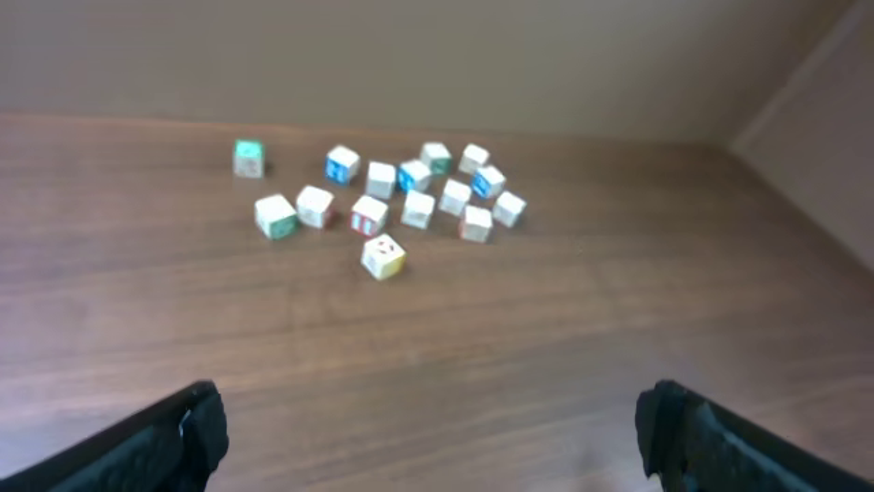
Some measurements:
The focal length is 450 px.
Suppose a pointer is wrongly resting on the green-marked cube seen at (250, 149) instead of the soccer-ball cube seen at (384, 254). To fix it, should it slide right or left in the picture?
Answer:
Right
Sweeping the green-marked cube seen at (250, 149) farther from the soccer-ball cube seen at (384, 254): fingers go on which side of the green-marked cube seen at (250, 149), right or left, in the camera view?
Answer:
Right
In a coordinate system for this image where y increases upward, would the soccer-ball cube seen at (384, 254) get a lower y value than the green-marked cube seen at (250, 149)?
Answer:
Yes
